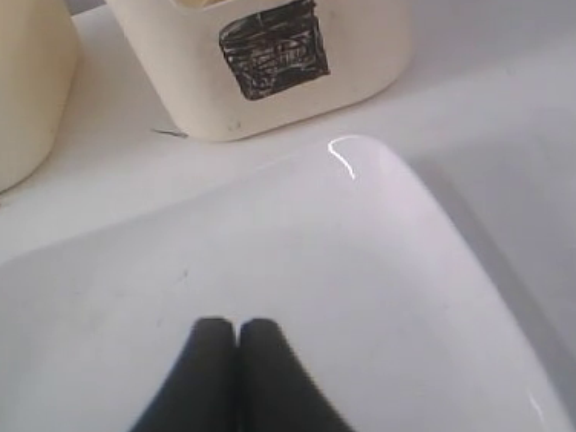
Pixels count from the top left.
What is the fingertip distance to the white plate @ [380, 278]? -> 23.1 centimeters
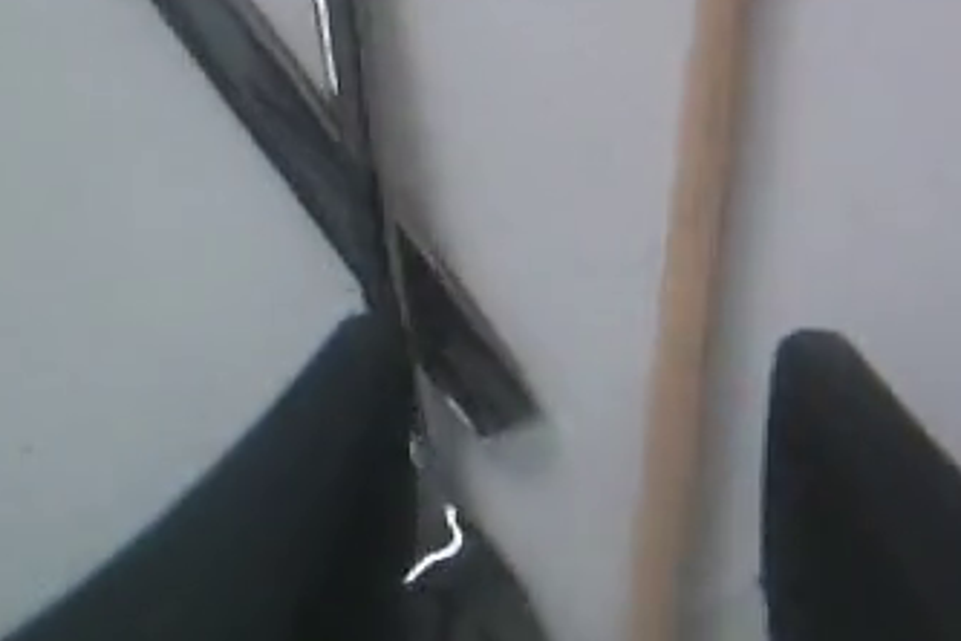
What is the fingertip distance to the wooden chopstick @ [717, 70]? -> 10.3 centimeters
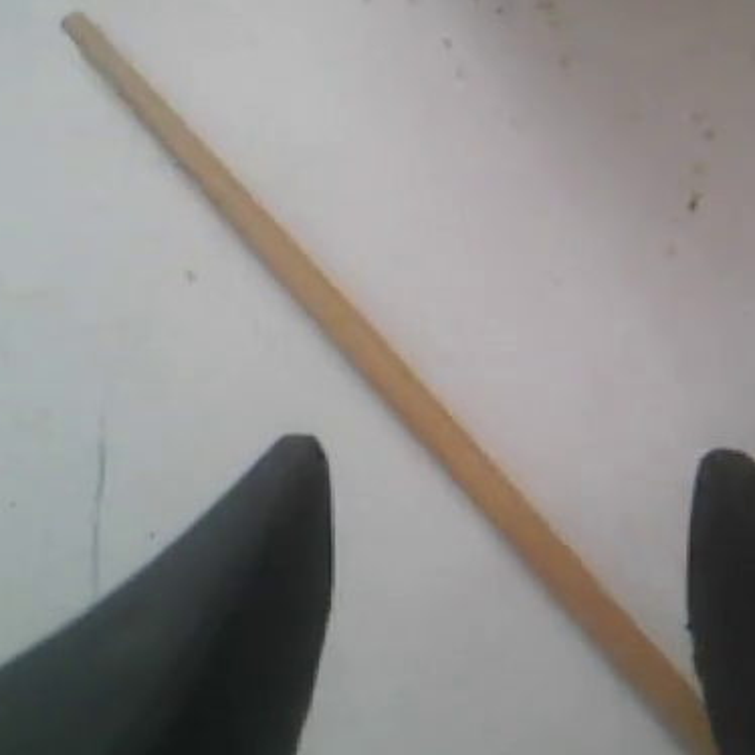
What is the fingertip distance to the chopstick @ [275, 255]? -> 10.0 centimeters
